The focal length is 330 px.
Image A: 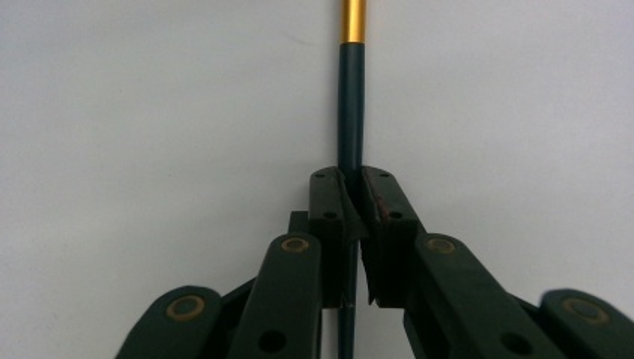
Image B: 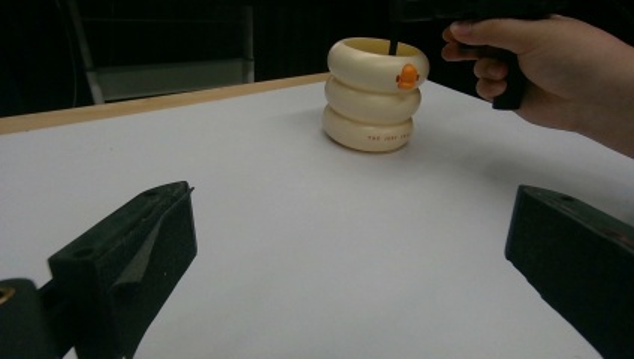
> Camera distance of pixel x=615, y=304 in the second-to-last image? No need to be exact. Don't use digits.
twelve centimetres
